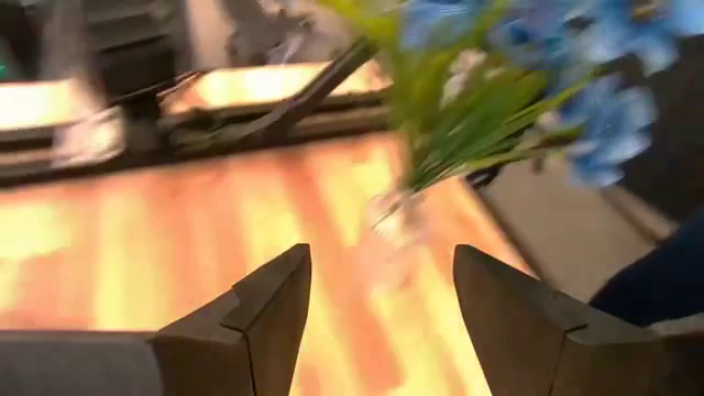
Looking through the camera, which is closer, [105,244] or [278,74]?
[105,244]

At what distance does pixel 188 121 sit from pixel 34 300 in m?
0.23

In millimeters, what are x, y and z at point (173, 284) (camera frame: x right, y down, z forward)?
(-165, 76, 322)

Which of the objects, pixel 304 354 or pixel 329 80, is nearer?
pixel 304 354

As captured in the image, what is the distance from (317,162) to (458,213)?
0.18 m

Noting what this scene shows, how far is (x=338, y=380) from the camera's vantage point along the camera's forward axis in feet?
0.97

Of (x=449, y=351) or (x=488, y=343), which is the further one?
(x=449, y=351)

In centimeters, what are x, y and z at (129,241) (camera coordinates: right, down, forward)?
(-21.7, 3.9, 34.1)

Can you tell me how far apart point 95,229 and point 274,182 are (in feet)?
0.60

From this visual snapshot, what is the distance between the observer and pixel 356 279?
35.5 cm

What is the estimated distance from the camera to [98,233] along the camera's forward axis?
0.34 meters

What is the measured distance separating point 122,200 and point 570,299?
0.41 meters

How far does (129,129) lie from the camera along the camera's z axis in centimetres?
37.4

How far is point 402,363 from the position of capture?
1.022ft

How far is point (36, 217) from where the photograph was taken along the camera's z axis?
0.34 meters

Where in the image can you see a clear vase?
(395, 216)

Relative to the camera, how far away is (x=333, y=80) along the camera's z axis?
407mm

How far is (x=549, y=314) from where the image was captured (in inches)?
2.56
